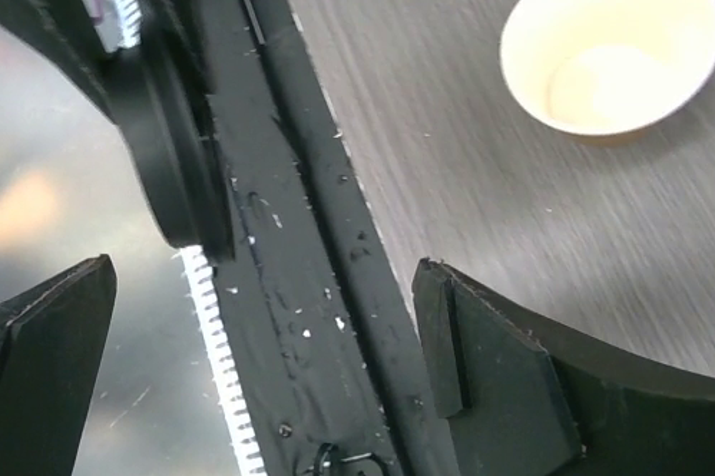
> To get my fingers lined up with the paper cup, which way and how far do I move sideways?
7.8 inches right.
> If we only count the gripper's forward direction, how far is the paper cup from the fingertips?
7.9 inches.
